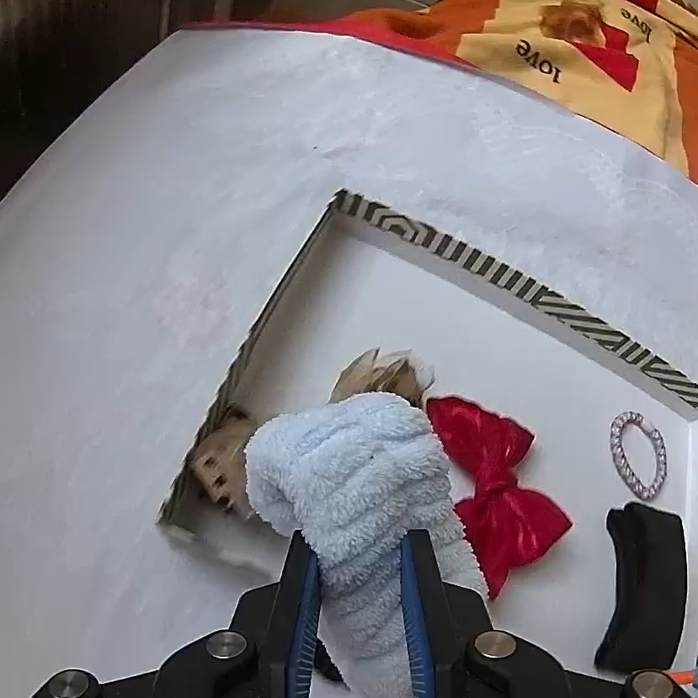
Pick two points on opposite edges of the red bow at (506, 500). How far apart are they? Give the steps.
Actual size ~ 9.4 cm
Opposite edges: (465, 400), (531, 561)
Size in pixels = sqrt((531 - 465)**2 + (561 - 400)**2) = 174 px
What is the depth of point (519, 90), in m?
0.380
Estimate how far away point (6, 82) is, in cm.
29.8
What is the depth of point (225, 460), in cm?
20.8
